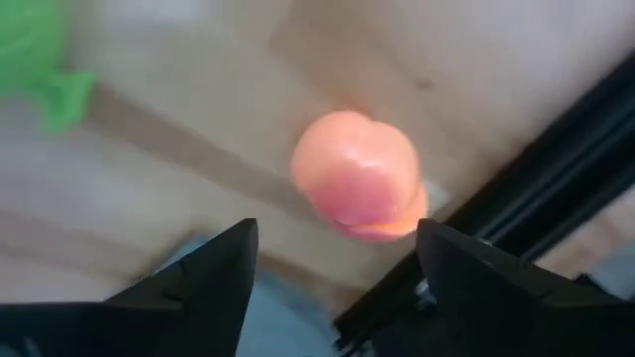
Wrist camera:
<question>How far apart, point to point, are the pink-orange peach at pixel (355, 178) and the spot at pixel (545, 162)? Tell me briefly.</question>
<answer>Best guess: 0.118 metres.</answer>
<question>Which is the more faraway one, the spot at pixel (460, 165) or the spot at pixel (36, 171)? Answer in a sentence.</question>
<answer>The spot at pixel (460, 165) is the farther one.</answer>
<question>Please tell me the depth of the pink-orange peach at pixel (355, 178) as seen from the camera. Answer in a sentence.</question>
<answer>I'd estimate 0.132 metres.</answer>
